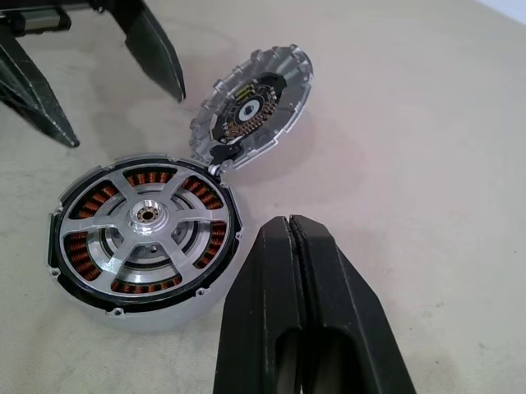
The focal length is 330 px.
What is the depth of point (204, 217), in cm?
15.8
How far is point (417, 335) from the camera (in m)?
0.160
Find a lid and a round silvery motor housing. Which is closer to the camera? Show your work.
Lid: at (255, 104), depth ≈ 18.2 cm
Round silvery motor housing: at (146, 235), depth ≈ 14.8 cm
Depths: 14.8 < 18.2
Closer: round silvery motor housing
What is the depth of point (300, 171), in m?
0.209
